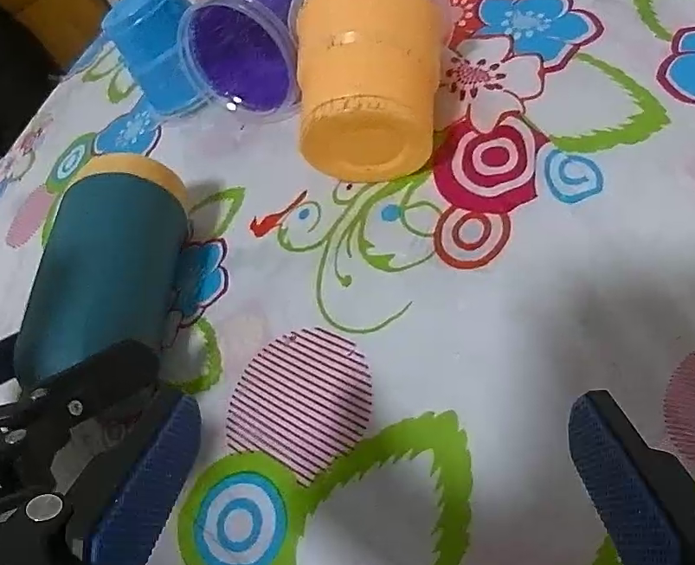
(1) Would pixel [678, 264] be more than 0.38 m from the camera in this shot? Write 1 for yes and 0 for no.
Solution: 0
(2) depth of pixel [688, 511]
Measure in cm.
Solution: Estimated at 6.7 cm.
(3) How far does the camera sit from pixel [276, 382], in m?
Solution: It's 0.198 m away.
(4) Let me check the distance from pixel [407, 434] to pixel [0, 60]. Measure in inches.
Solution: 42.3 in
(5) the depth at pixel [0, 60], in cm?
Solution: The depth is 82.1 cm.
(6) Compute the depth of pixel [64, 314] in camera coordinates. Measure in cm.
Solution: About 19.1 cm from the camera.
